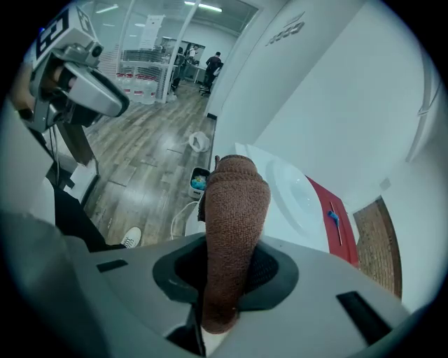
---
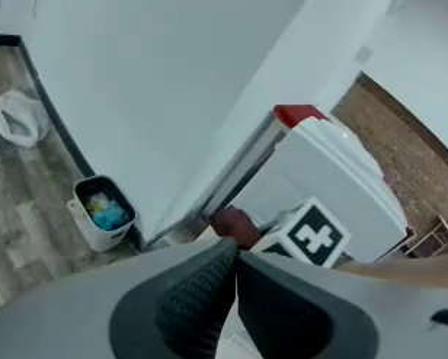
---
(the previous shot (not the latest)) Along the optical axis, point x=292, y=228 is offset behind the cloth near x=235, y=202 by 6.9 cm.
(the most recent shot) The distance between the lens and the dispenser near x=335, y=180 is 33.7 cm.
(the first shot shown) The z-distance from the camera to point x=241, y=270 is 6.2 cm.
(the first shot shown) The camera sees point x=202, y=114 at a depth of 203.2 cm.
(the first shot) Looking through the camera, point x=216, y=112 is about 193.8 cm away.
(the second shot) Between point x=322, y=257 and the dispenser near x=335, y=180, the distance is 16.9 cm.
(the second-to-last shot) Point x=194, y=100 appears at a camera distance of 232.8 cm.
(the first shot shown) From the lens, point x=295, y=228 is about 14.2 cm away.
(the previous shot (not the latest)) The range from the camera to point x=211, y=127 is 184.8 cm.
